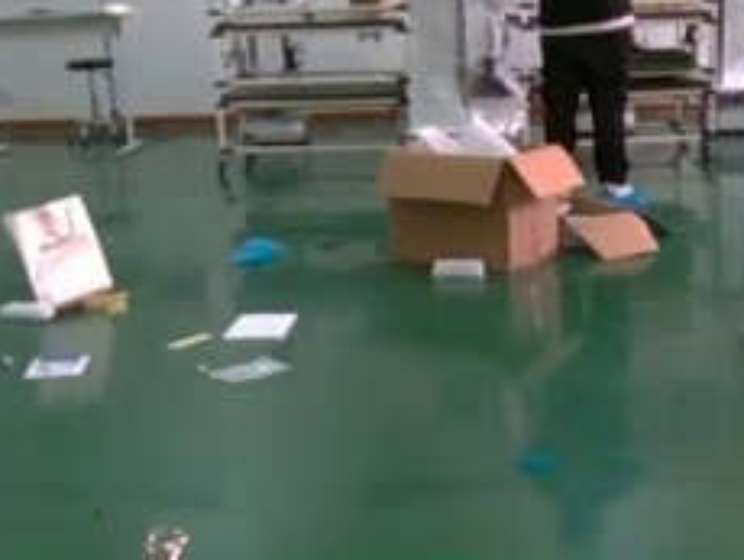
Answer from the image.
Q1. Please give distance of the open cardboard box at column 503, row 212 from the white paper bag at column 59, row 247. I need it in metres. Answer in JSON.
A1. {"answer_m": 1.452}

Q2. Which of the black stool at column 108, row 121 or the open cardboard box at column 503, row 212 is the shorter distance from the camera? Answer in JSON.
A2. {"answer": "open cardboard box"}

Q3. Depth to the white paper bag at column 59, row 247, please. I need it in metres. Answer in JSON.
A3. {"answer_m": 4.026}

